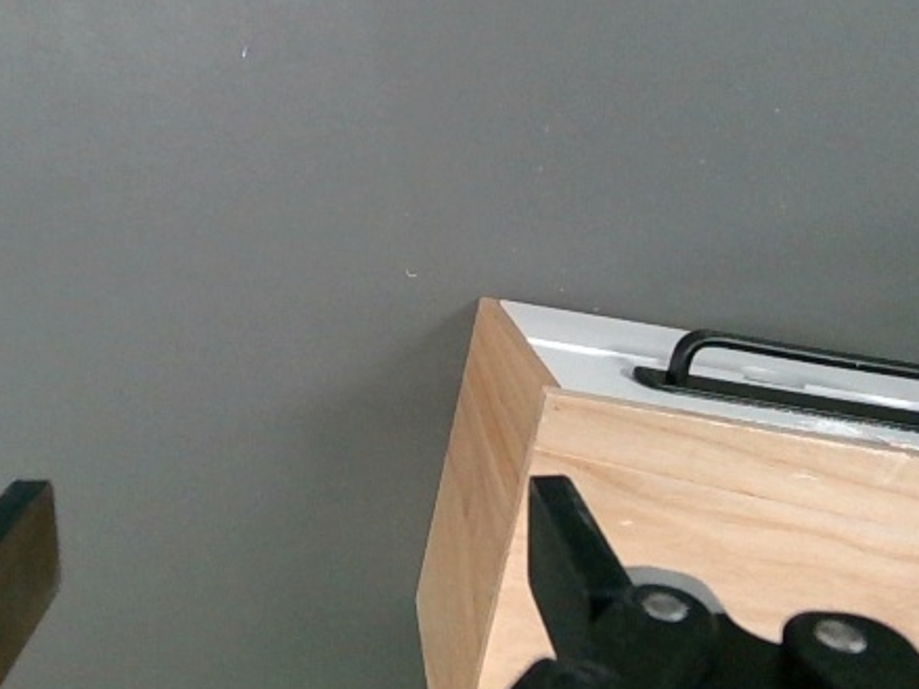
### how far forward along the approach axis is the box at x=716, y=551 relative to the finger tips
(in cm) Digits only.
24.5

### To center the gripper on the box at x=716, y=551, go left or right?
right

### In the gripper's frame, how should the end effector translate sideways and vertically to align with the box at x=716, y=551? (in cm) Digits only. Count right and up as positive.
[20.3, -13.0]

